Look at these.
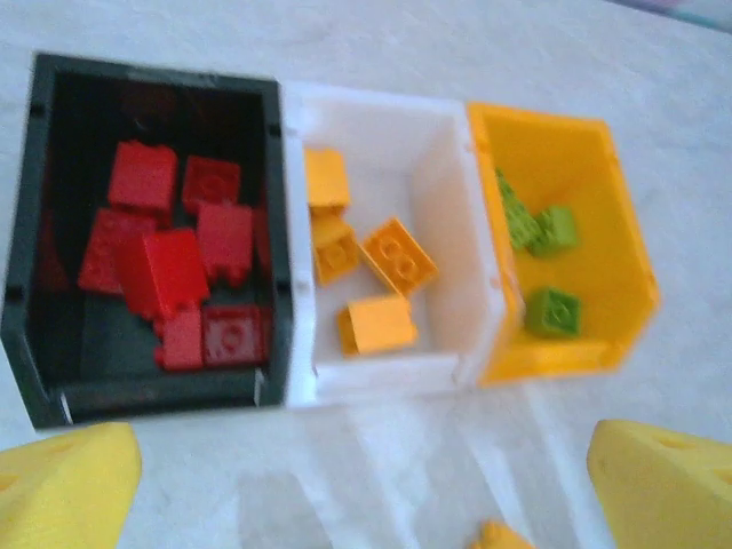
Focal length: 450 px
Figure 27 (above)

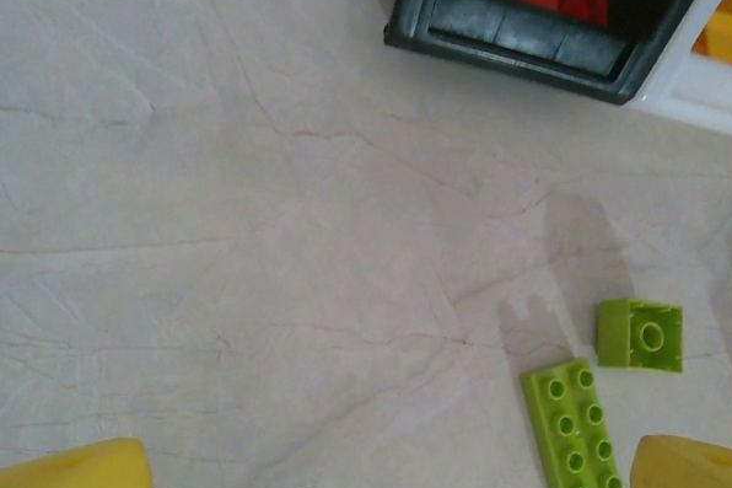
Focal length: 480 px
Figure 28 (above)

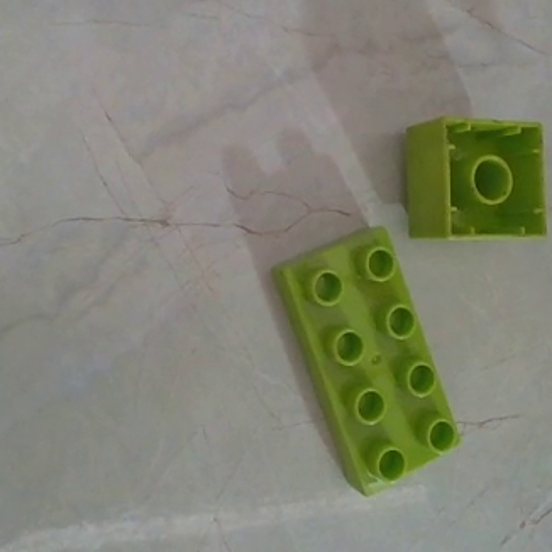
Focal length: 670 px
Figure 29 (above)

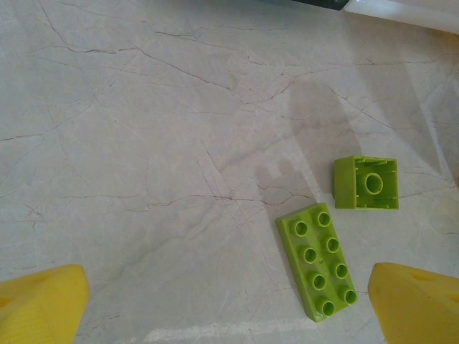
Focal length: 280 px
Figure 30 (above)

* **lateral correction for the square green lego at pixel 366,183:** right
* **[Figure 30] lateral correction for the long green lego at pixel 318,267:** right
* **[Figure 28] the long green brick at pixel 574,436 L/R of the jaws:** right
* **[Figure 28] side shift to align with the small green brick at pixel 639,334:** right 113 mm
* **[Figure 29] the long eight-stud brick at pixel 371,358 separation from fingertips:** 86 mm
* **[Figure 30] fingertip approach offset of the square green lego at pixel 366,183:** 86 mm
